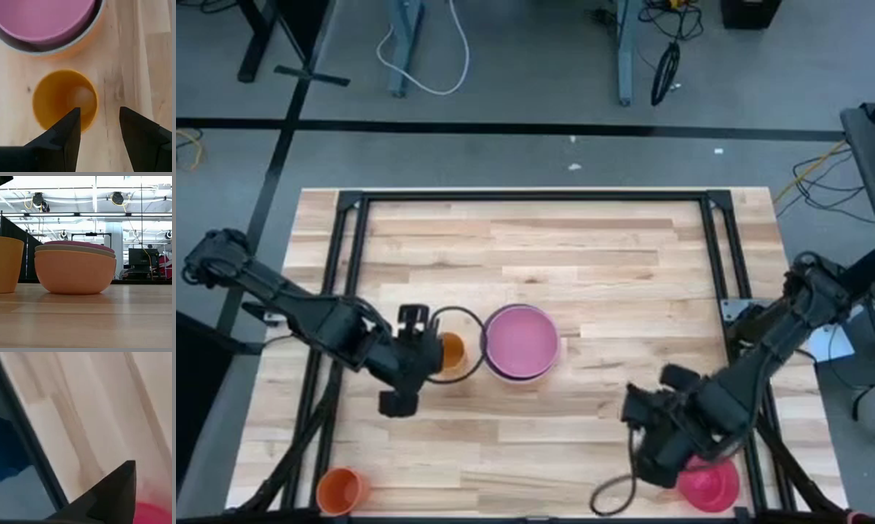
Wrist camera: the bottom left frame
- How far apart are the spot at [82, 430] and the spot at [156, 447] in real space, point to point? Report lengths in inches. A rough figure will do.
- roughly 3 in
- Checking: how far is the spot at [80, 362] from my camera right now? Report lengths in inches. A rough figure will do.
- Maybe 10 in.
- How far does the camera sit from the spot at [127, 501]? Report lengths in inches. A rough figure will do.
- About 3 in from the camera.
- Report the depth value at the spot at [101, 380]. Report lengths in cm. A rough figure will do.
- Roughly 26 cm.
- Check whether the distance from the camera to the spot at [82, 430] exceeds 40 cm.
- no
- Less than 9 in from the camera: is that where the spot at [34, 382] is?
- no
